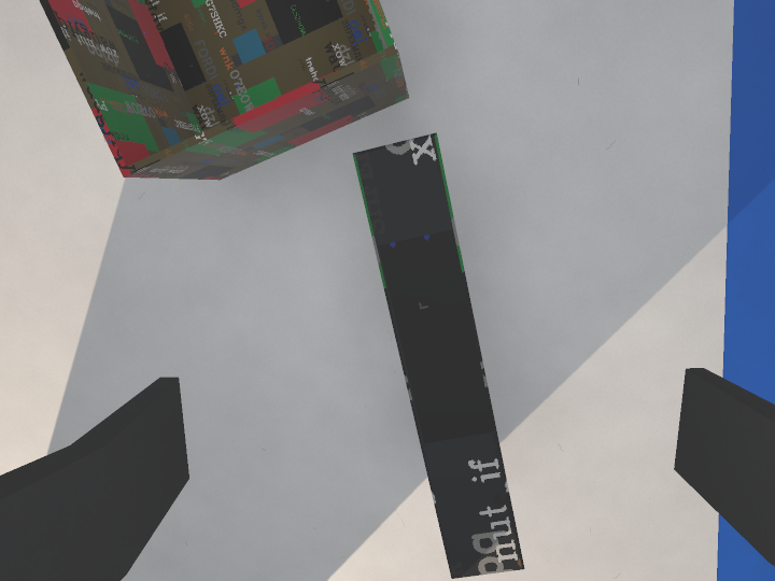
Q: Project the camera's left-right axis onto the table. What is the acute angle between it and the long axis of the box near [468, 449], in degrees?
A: 77
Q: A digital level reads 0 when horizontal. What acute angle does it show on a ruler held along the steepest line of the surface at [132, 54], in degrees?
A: 90
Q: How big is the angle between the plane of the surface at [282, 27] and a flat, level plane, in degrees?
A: 0
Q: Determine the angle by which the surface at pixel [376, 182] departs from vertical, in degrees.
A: 90
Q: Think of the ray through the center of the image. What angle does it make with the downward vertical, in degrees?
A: 13
